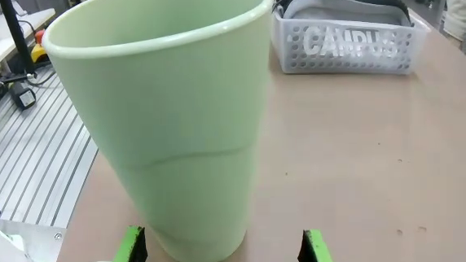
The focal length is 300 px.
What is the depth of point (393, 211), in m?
0.20
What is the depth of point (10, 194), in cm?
43.7
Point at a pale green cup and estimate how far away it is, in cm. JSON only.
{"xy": [164, 105], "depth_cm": 8.5}
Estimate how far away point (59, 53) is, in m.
0.08
